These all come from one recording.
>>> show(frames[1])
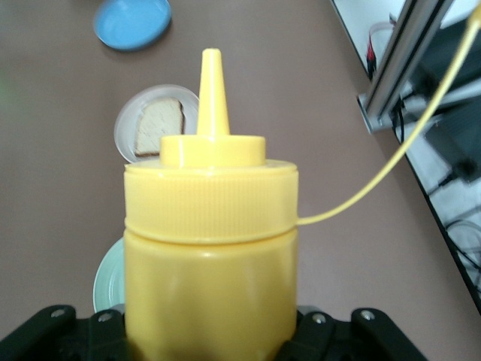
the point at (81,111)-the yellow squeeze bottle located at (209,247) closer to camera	the yellow squeeze bottle located at (209,247)
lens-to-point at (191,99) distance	628 mm
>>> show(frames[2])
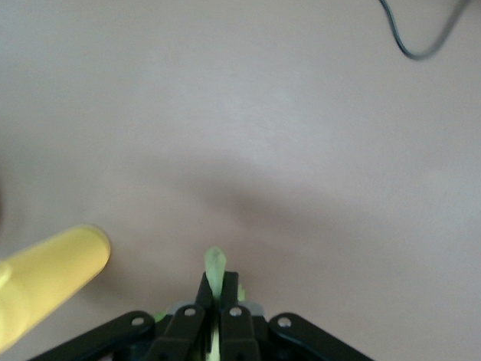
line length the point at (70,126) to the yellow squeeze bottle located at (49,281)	186 mm
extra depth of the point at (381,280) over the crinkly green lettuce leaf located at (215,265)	204 mm
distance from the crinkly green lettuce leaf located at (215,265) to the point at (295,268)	231 mm
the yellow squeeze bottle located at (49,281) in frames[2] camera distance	262 mm
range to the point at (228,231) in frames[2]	358 mm
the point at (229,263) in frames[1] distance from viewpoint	82 mm
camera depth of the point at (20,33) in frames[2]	349 mm
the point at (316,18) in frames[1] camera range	688 mm
